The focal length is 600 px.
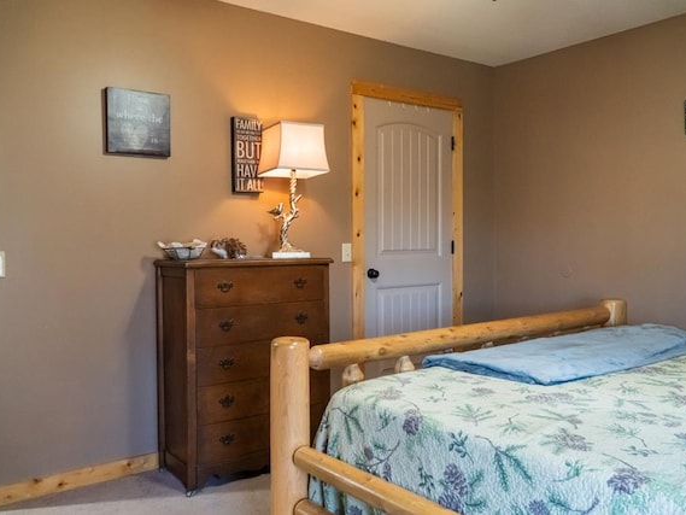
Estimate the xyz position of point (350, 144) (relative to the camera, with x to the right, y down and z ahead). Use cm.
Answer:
(4, -69, 365)

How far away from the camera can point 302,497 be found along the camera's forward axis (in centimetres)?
166

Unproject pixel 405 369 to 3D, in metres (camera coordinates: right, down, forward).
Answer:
(0.22, 0.39, 2.08)

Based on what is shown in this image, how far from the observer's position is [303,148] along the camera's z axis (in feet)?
10.00

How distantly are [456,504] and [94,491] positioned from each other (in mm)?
2037

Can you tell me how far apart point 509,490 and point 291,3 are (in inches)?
107

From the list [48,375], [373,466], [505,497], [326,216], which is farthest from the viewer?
[326,216]

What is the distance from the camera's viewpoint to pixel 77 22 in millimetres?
2767

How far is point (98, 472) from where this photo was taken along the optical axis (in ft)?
9.35

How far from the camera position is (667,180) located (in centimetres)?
342

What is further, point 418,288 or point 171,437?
point 418,288

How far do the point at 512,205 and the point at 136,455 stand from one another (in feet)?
9.66

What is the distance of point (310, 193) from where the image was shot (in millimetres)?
3489

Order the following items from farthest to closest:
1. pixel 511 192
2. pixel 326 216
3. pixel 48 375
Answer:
pixel 511 192 → pixel 326 216 → pixel 48 375

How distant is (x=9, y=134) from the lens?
262cm

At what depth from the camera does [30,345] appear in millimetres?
2685

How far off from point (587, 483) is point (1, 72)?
272cm

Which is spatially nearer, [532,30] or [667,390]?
[667,390]

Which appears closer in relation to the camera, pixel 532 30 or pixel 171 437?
pixel 171 437

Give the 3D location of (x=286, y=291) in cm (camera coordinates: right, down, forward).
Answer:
(-28, 16, 291)

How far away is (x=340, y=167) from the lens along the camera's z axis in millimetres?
3622

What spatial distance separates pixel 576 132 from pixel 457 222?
3.22 ft

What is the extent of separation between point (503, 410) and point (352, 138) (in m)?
2.47
